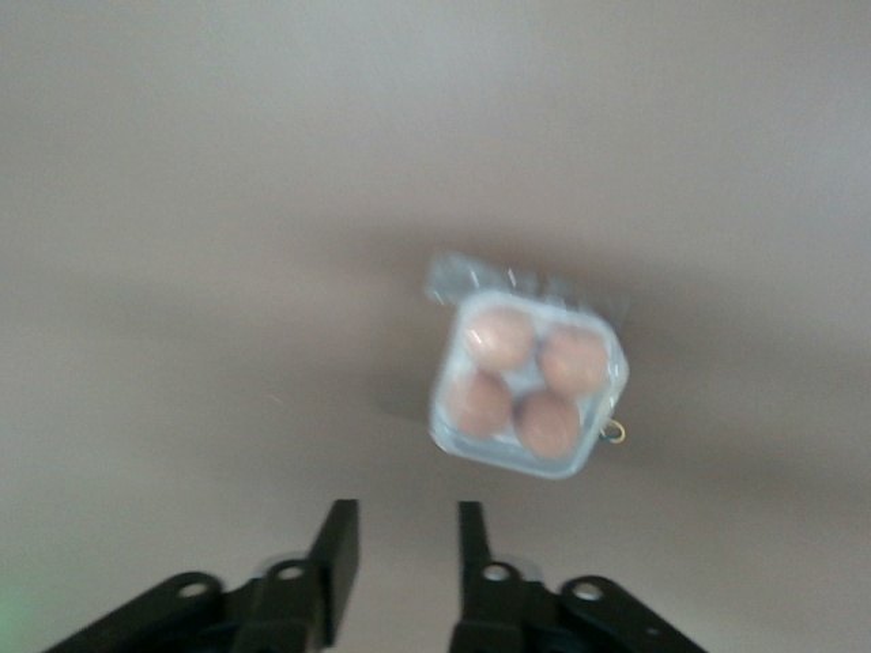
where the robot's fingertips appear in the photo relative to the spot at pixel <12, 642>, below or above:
above
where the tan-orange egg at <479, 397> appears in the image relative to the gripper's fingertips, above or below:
above
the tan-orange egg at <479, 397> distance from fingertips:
6.8 inches
